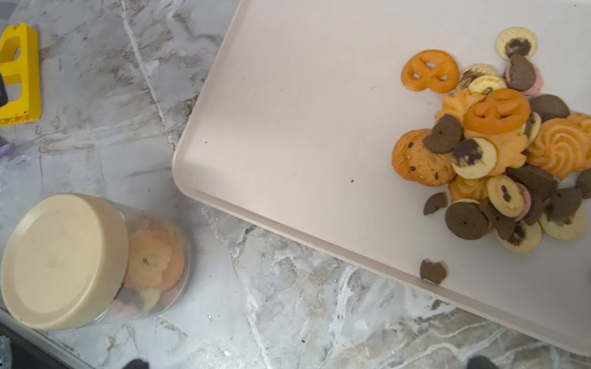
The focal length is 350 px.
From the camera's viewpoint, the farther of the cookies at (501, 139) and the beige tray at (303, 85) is the beige tray.
